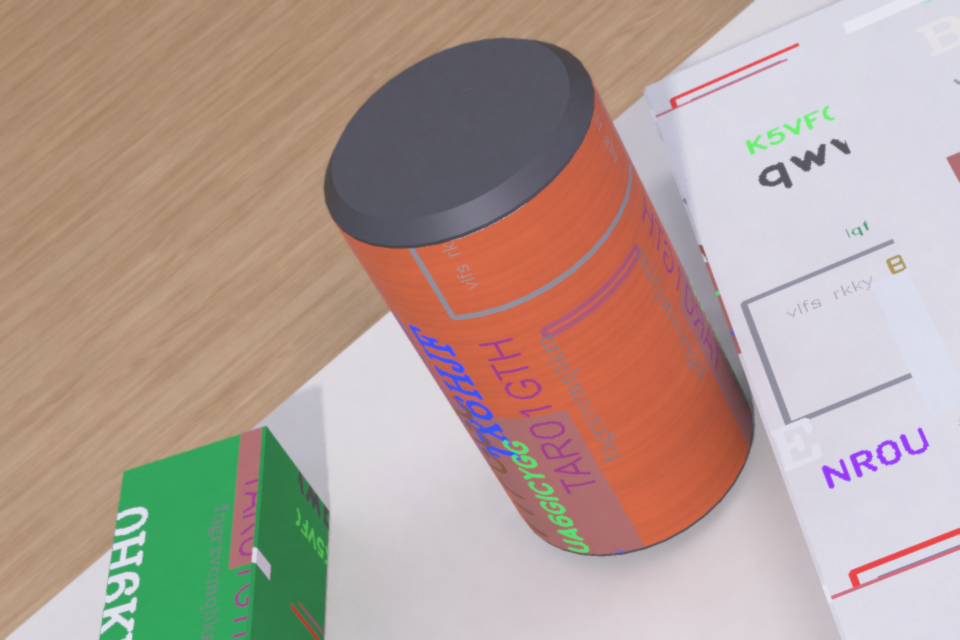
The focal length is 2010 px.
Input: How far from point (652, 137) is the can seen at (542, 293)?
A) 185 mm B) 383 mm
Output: A
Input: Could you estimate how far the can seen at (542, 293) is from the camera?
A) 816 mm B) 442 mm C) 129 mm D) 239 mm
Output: B
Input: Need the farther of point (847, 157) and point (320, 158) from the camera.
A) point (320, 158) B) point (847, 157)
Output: A
